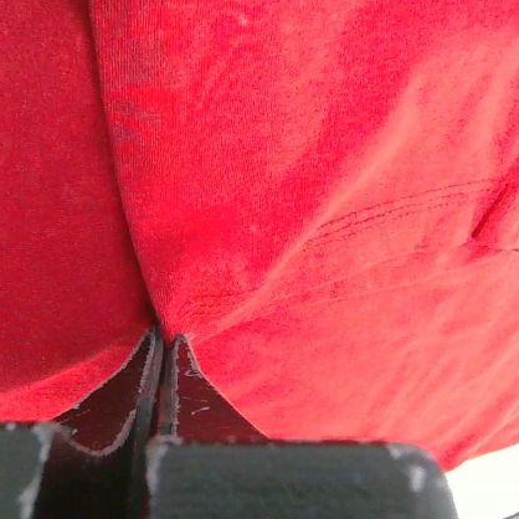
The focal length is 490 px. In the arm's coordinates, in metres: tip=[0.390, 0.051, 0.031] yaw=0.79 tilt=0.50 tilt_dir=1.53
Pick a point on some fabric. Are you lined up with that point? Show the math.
Fabric: pixel (171, 301)
Spot straight below the gripper: (154, 318)
Error right in the picture ≈ 0.006 m
Error up in the picture ≈ 0.007 m
Picture right, in the arm's axes = (cos(yaw), sin(yaw)) = (cos(0.79), sin(0.79)) = (0.704, 0.710)
Picture up, in the arm's axes = (-sin(yaw), cos(yaw)) = (-0.710, 0.704)
Move = error right × picture right + error up × picture up = 0.006 × (0.704, 0.710) + 0.007 × (-0.710, 0.704) = (-0.001, 0.009) m
Goal = tip + move = (0.390, 0.051) + (-0.001, 0.009) = (0.389, 0.060) m
Length of the move = √((-0.001)² + 0.009²) = 0.009 m
Lined up (within 0.02 m)? 0.009 < 0.02, so yes
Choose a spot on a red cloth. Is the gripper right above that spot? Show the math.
Red cloth: pixel (289, 170)
Spot straight below the gripper: (154, 318)
Error right in the picture ≈ 0.045 m
Error up in the picture ≈ 0.045 m
Picture right, in the arm's axes = (cos(yaw), sin(yaw)) = (cos(0.79), sin(0.79)) = (0.704, 0.710)
Picture up, in the arm's axes = (-sin(yaw), cos(yaw)) = (-0.710, 0.704)
Move = error right × picture right + error up × picture up = 0.045 × (0.704, 0.710) + 0.045 × (-0.710, 0.704) = (0.000, 0.064) m
Goal = tip + move = (0.390, 0.051) + (0.000, 0.064) = (0.390, 0.115) m
Length of the move = √(0.000² + 0.064²) = 0.064 m
Lined up (within 0.02 m)? 0.064 ≥ 0.02, so no
